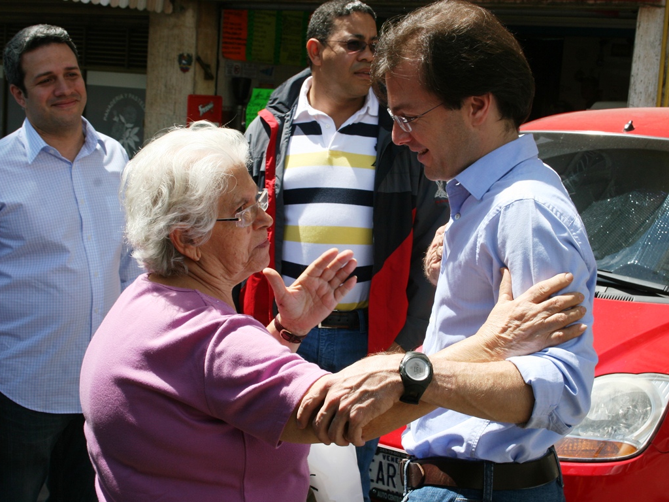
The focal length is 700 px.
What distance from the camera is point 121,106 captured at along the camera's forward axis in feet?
30.6

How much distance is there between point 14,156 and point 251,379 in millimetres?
1755

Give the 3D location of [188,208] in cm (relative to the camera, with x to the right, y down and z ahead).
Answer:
(-36, -11, 173)

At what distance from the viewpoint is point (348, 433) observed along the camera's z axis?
1.40 m

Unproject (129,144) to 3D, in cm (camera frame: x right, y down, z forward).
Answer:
(-272, -140, 924)

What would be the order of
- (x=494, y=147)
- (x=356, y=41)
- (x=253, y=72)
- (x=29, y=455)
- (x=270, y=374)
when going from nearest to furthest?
(x=270, y=374)
(x=494, y=147)
(x=29, y=455)
(x=356, y=41)
(x=253, y=72)

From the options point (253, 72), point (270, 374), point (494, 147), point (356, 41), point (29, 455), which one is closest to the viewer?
point (270, 374)

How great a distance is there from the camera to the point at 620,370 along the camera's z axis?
2.40 meters

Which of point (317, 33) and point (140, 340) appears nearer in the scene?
point (140, 340)

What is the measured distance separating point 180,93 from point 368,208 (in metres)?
6.10

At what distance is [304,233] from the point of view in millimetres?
3065

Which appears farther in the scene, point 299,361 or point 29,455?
point 29,455

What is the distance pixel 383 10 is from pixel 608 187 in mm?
5144

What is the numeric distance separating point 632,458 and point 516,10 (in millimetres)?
5708

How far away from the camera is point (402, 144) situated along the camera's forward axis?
1869 millimetres

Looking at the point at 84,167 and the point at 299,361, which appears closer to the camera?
the point at 299,361

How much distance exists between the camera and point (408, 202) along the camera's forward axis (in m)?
3.03

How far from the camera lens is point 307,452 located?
1.79 m

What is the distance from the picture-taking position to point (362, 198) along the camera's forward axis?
3.06 meters

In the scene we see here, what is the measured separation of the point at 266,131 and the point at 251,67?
6000mm

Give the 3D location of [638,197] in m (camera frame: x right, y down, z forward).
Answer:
(1.40, -0.25, 3.18)

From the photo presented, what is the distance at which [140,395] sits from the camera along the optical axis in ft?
5.20

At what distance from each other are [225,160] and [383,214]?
4.26 ft
